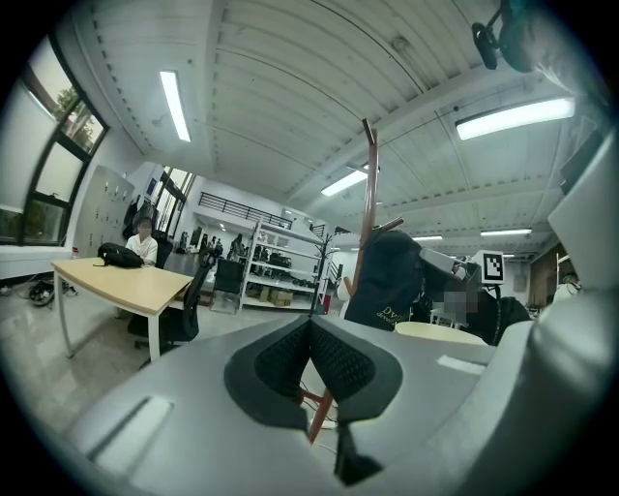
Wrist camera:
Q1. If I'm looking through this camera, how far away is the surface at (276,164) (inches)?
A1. 99.8 inches, roughly.

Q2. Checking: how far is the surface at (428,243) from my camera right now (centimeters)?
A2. Estimated at 399.1 centimeters.

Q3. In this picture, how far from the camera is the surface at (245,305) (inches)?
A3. About 114.0 inches from the camera.

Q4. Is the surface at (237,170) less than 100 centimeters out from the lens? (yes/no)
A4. no

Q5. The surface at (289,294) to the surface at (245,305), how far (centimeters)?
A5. approx 100.9 centimeters

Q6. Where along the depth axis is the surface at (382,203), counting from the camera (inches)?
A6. The surface at (382,203) sits about 122.0 inches away.

